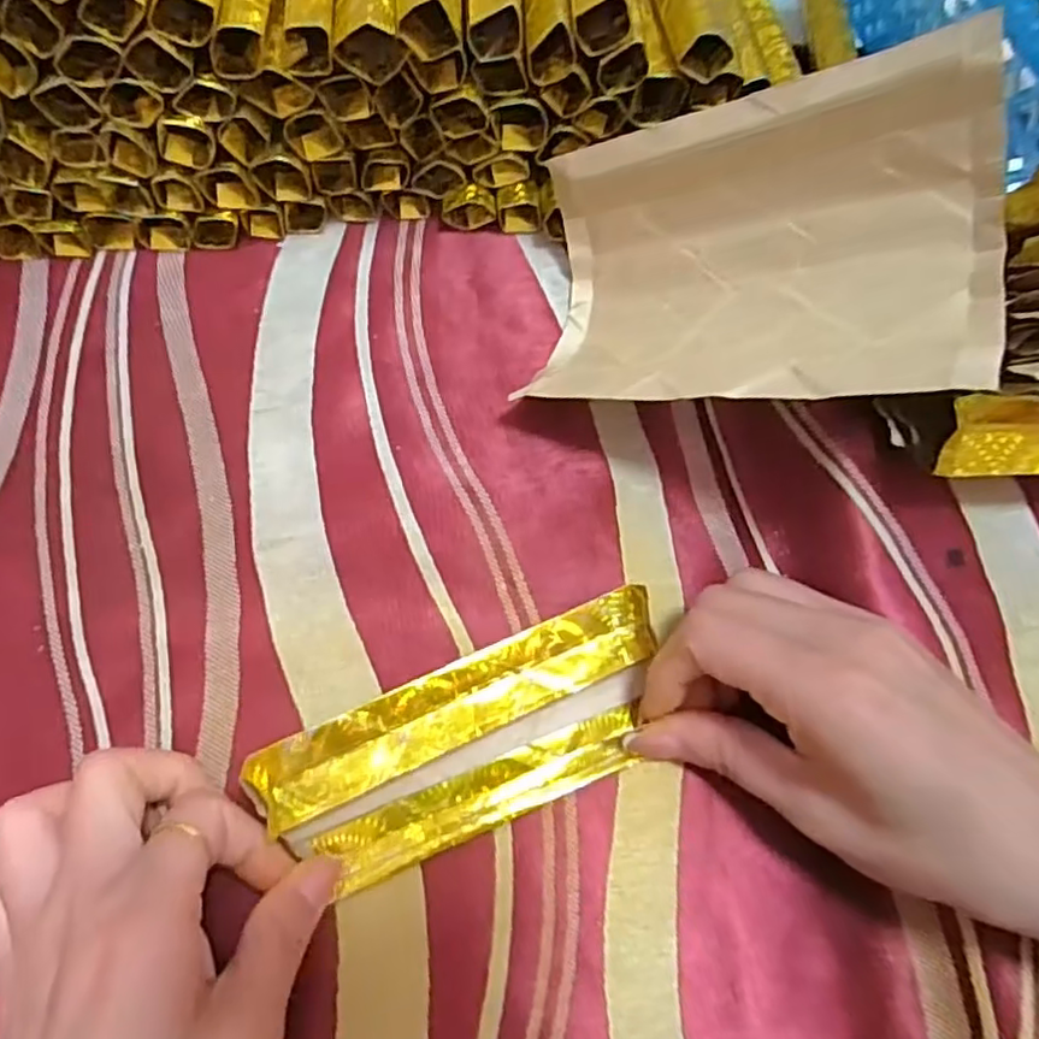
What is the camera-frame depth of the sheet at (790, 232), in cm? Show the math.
Edges: (555, 201), (1006, 201)
Actual size across the view ≈ 15.3 cm
Apparent size = 1006 − 555 = 451 px
Focal length ≈ 750 px
Distance from the camera = focal length × actual size / apparent size = 750 × 15.3 / 451 = 25.4 cm
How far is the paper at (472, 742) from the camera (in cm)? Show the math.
Edges: (265, 826), (656, 648)
Actual size across the view ≈ 13.7 cm
Apparent size = √((656 − 265)² + (826 − 648)²) = 430 px
Distance from the camera = focal length × actual size / apparent size = 750 × 13.7 / 430 = 23.9 cm
